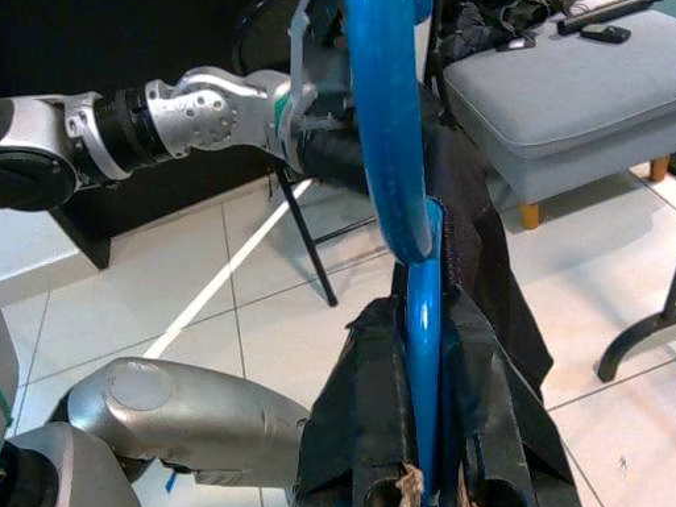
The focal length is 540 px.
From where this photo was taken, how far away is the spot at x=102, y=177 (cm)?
37.5 centimetres
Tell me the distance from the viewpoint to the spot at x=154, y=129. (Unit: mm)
362 millimetres
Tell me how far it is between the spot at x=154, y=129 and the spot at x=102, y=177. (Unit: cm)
5.2 centimetres
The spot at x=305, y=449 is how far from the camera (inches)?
2.9 inches
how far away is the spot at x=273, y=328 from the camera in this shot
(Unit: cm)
117.6 centimetres
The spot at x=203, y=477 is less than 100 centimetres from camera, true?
yes
